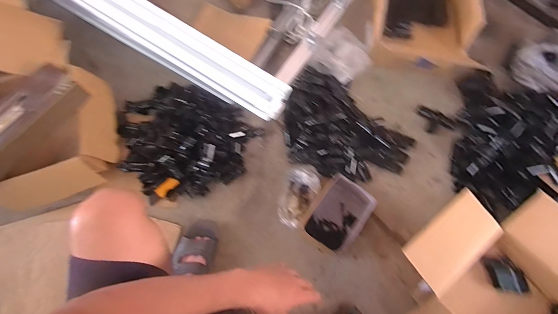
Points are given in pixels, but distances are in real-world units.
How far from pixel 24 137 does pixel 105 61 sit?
392mm

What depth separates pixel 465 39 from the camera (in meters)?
1.000

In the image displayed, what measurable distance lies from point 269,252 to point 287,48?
0.720 meters

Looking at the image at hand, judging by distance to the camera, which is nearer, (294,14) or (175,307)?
(175,307)

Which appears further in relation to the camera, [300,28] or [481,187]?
[300,28]

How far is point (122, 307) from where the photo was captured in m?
0.400

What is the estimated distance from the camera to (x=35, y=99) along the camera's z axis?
0.775 meters

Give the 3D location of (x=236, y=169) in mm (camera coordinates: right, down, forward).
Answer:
(-135, 38, 906)

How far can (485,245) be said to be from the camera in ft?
2.397

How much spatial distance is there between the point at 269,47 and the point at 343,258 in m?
0.755

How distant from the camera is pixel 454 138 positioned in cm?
96.5

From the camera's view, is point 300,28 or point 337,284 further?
point 300,28

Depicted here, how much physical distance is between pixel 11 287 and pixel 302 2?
1337 mm

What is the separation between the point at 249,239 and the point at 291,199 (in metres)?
0.178

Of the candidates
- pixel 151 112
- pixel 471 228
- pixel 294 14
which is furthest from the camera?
pixel 294 14

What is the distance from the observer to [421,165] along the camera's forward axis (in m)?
0.963

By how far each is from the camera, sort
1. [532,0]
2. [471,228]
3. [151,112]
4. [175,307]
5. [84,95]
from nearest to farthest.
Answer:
[175,307]
[471,228]
[84,95]
[151,112]
[532,0]

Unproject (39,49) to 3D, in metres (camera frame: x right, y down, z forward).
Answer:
(-0.975, -0.436, 1.169)

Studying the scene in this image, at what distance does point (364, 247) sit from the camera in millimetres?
860

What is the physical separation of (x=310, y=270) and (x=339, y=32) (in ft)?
2.603

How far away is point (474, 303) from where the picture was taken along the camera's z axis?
0.788 metres

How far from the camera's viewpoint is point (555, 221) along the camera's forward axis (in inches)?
32.83

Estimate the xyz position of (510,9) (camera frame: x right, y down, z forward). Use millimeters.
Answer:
(955, -607, 1184)
